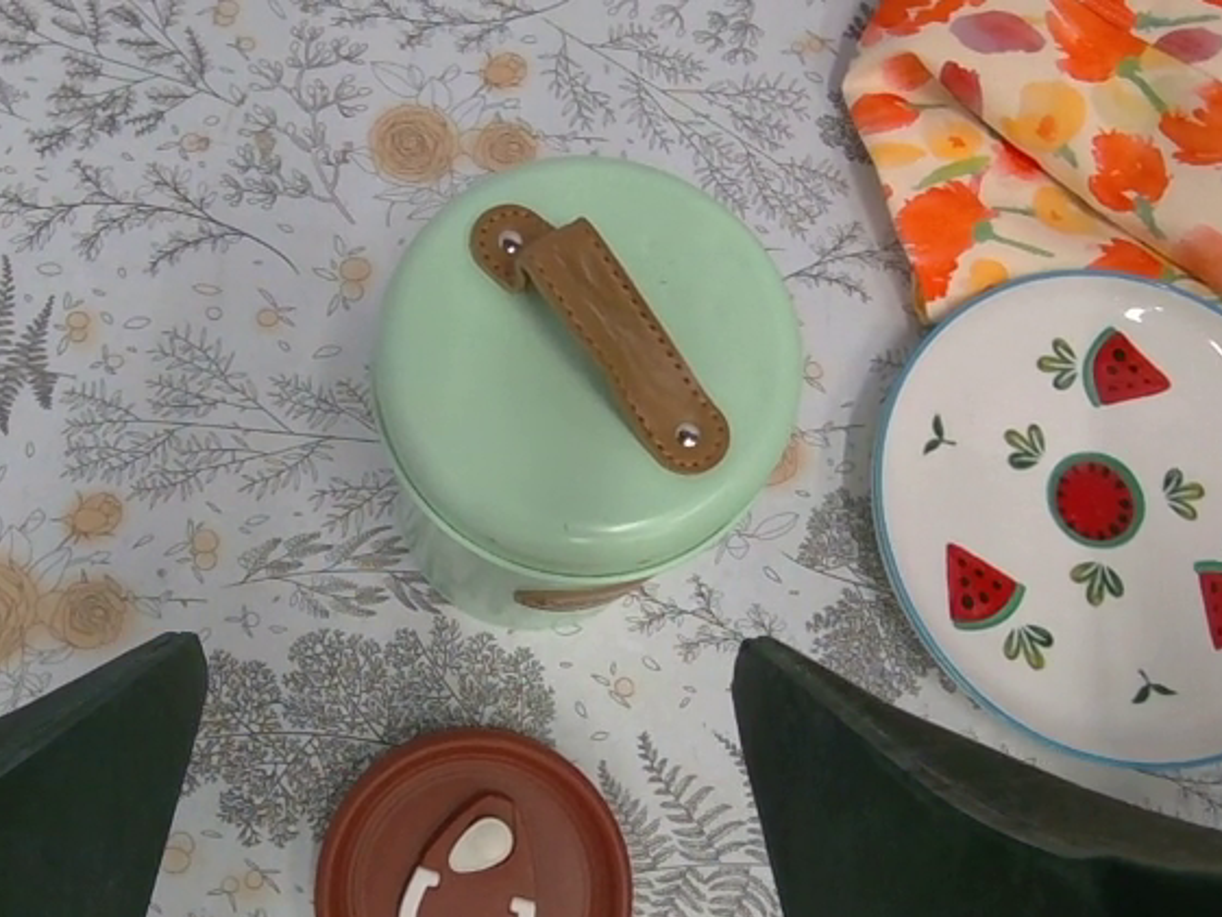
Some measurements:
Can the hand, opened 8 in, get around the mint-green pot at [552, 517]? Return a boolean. true
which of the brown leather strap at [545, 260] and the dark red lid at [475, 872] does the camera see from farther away The dark red lid, I'd say.
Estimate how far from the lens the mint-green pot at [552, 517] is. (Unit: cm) I'd estimate 21.6 cm.
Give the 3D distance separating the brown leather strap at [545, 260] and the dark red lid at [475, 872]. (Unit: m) About 0.219 m apart.
